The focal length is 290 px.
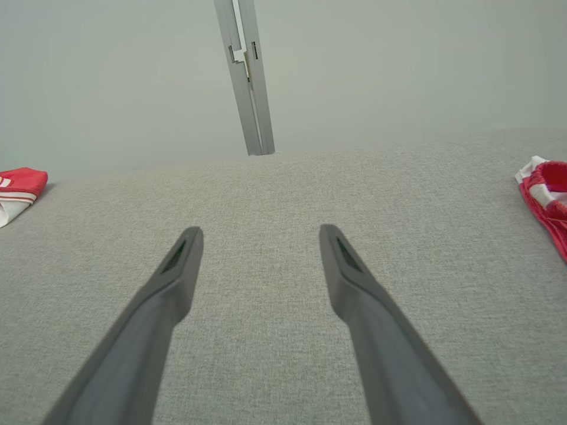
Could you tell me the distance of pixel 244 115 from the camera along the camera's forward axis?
2.355 ft

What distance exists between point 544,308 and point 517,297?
0.62 inches

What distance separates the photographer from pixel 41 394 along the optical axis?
186 millimetres

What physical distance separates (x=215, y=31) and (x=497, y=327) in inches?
26.96

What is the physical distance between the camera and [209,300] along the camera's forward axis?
0.758ft

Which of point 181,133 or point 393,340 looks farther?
point 181,133

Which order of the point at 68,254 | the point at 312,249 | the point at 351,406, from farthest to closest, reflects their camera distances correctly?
the point at 68,254
the point at 312,249
the point at 351,406

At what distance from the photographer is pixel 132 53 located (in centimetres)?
63.7

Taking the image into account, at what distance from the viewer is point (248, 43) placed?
0.625 m

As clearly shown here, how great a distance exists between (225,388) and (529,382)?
175 millimetres

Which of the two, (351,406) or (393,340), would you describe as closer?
(393,340)

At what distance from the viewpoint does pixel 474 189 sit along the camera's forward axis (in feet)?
1.033

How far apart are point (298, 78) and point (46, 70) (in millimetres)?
633

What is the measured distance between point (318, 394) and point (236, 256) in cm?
13.0

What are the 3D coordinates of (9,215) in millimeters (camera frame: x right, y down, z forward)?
(-403, 4, 380)

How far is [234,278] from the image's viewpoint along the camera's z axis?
9.66 inches

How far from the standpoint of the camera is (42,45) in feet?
2.051

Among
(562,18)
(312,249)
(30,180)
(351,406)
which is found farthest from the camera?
(562,18)

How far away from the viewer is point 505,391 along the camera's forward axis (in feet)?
0.557

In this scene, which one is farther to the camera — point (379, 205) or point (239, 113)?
point (239, 113)

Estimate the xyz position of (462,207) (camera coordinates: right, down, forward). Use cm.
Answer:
(16.7, -0.5, 29.2)

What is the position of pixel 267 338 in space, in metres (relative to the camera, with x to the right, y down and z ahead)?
(-0.011, 0.088, 0.203)

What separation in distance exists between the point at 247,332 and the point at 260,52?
2.011 feet
